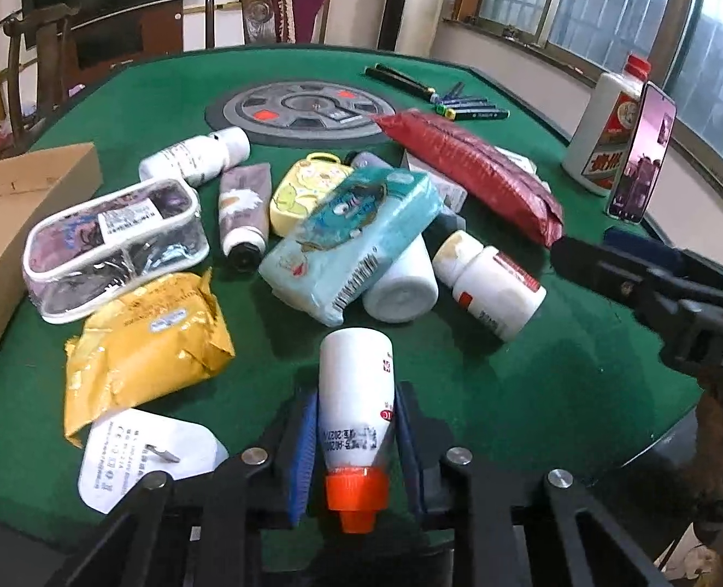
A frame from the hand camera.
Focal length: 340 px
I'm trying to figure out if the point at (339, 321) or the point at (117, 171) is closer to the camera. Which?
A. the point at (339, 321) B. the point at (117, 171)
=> A
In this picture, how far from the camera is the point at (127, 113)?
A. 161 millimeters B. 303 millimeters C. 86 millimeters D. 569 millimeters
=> B
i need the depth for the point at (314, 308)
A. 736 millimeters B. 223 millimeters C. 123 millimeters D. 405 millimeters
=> C
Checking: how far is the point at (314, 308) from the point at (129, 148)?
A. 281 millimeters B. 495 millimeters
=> A
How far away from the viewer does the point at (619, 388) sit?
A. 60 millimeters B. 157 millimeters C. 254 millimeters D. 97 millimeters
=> B
